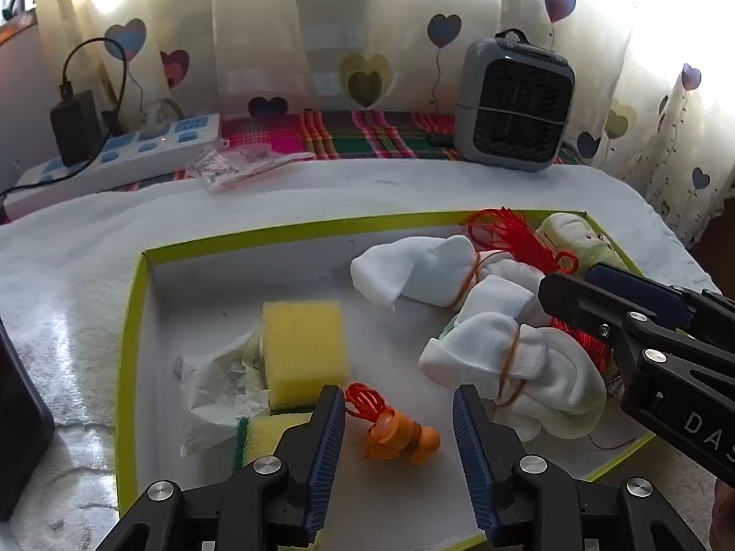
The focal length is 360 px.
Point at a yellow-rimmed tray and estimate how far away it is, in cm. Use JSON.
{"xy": [399, 517], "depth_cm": 11.9}
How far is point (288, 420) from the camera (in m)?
0.115
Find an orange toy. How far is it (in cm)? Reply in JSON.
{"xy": [392, 437], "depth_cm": 11.9}
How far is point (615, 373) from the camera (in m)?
0.156
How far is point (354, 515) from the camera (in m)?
0.117
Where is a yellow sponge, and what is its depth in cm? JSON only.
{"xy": [304, 341], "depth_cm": 12.9}
